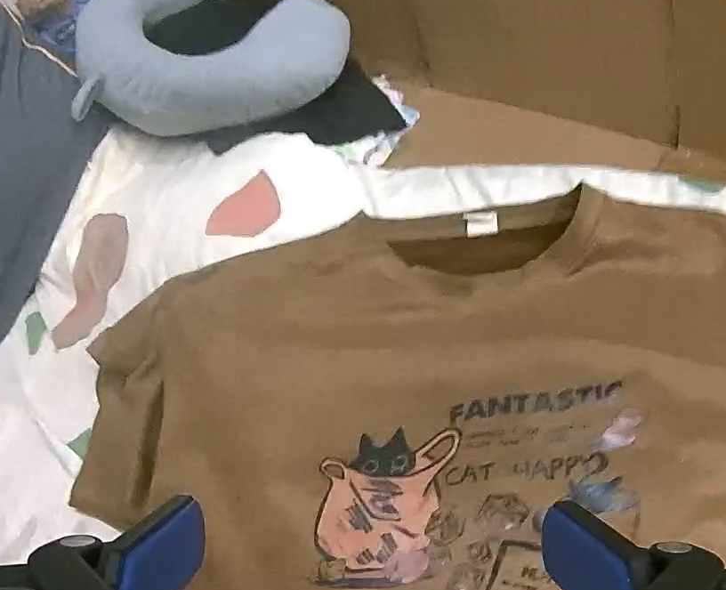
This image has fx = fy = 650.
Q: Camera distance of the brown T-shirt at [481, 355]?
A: 0.460 m.
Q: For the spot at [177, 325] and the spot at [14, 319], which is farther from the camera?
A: The spot at [14, 319].
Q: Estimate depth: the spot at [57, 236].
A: 0.662 m.
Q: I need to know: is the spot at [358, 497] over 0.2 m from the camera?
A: Yep.
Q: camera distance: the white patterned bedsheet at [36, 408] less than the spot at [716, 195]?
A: Nope.
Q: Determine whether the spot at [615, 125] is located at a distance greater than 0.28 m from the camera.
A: Yep.
